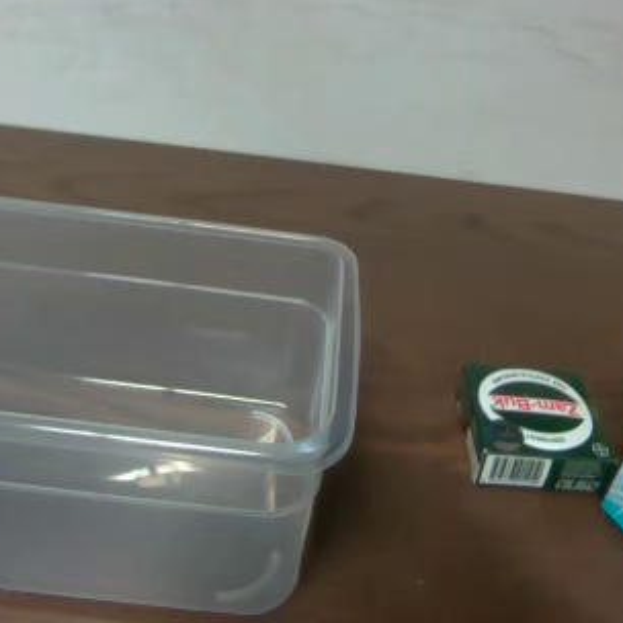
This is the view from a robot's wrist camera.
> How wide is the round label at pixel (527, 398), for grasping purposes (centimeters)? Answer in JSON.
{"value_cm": 5.4}
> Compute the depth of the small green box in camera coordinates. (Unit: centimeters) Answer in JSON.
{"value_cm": 30.6}
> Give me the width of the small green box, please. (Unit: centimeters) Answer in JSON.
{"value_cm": 6.7}
